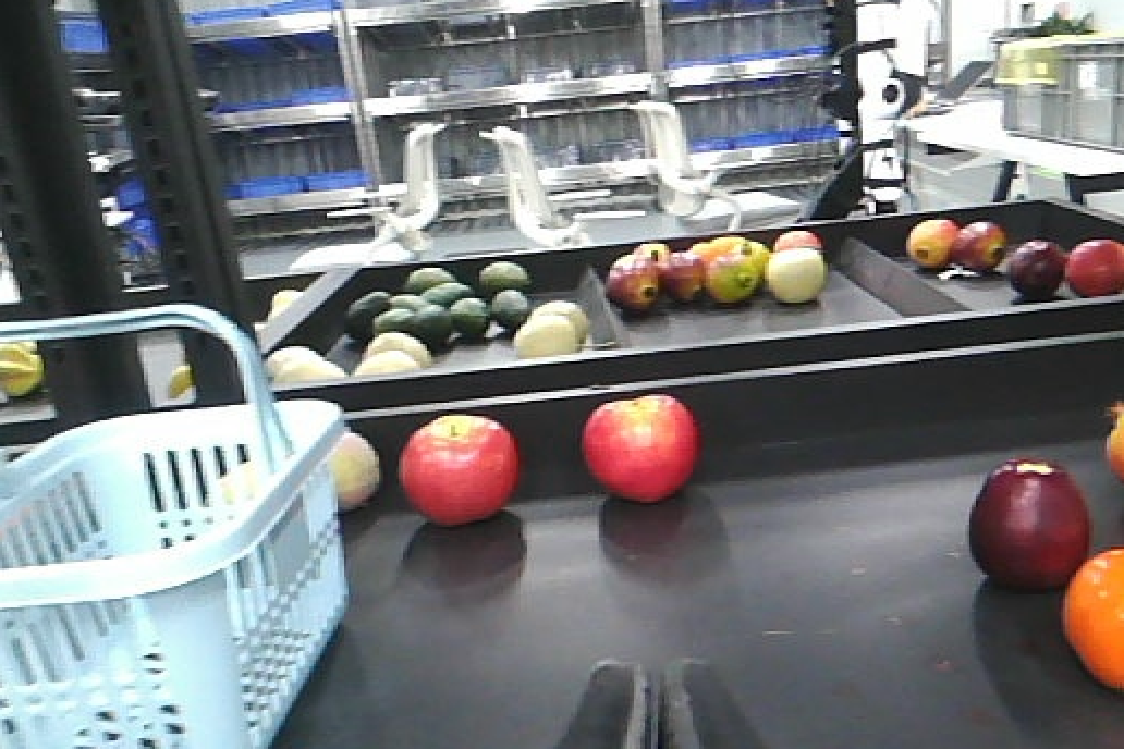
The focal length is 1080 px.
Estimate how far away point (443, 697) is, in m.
0.66
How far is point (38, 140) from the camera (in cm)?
96.7
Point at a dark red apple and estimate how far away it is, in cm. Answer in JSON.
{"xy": [1029, 523], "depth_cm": 68.4}
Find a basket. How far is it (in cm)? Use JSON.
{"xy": [157, 588], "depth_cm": 51.4}
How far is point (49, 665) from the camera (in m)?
0.55
